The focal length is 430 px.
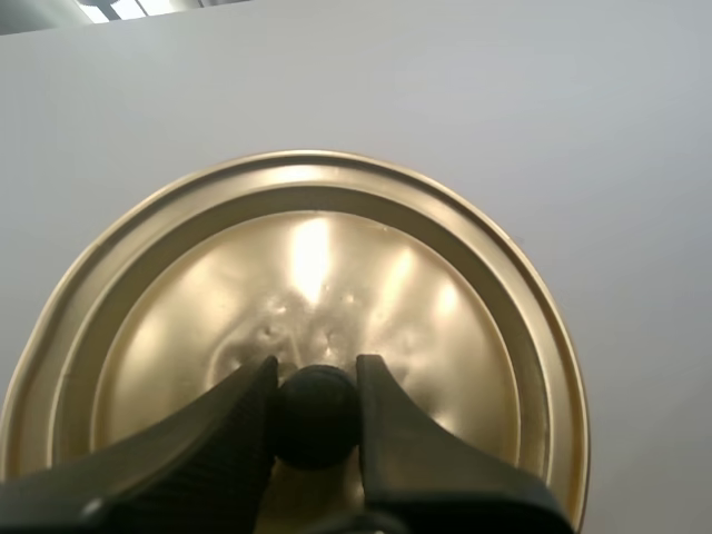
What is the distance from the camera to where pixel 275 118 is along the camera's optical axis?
389 millimetres

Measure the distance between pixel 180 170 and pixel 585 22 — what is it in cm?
39.7

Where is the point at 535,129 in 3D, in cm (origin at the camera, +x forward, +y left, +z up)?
(40.2, -16.0, 12.8)

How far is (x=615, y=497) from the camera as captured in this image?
425 mm

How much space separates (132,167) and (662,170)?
0.493 meters

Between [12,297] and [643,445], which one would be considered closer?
[12,297]

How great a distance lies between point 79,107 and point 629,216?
51.8 cm

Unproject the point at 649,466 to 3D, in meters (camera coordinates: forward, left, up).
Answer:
(0.426, -0.284, -0.200)

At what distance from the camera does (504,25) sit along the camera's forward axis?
15.63 inches

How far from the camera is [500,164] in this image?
0.403 m

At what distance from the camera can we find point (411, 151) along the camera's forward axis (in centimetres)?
39.5

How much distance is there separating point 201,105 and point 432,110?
20.8 cm

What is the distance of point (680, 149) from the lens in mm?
412

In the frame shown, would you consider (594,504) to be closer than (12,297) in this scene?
No

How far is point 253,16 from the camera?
39.1 cm

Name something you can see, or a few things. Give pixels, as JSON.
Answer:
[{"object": "lid", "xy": [445, 322]}]

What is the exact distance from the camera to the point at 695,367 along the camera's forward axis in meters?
0.426
